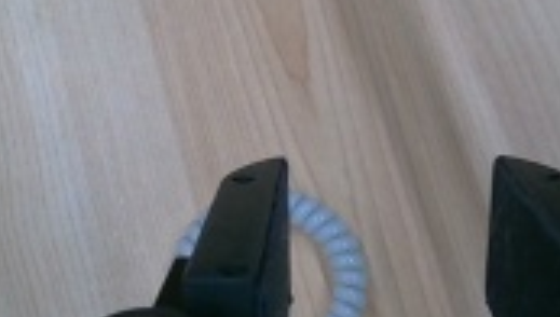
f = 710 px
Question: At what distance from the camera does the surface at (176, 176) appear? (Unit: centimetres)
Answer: 20.0 centimetres

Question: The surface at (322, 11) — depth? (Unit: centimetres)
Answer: 20.7 centimetres

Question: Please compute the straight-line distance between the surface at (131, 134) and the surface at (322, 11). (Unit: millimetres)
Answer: 66 millimetres

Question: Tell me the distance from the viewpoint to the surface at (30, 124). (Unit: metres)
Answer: 0.206 metres

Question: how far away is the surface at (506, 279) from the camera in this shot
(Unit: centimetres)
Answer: 9.3 centimetres

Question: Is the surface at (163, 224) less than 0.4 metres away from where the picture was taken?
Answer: Yes

